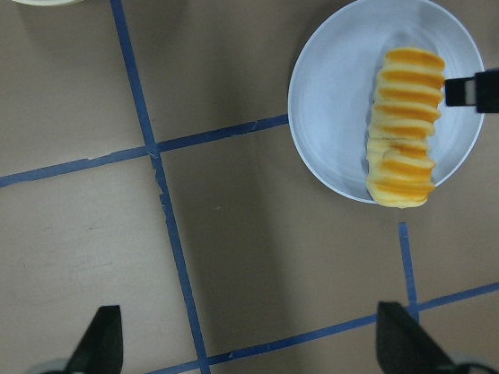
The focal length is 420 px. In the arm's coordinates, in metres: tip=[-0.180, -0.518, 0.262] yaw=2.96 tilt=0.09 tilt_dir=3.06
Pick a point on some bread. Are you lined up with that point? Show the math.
Bread: at (407, 94)
Going straight down, the gripper lands at: (203, 192)
Gap right in the picture ≈ 0.187 m
Gap up in the picture ≈ 0.093 m
Picture right, in the arm's axes = (cos(yaw), sin(yaw)) = (cos(2.96), sin(2.96)) = (-0.984, 0.181)
Picture up, in the arm's axes = (-sin(yaw), cos(yaw)) = (-0.181, -0.984)
Move = gap right × picture right + gap up × picture up = 0.187 × (-0.984, 0.181) + 0.093 × (-0.181, -0.984) = (-0.201, -0.058) m
Goal = tip + move = (-0.180, -0.518) + (-0.201, -0.058) = (-0.381, -0.576) m
Length of the move = √((-0.201)² + (-0.058)²) = 0.209 m
Lined up (within 0.02 m)? 0.209 ≥ 0.02, so no
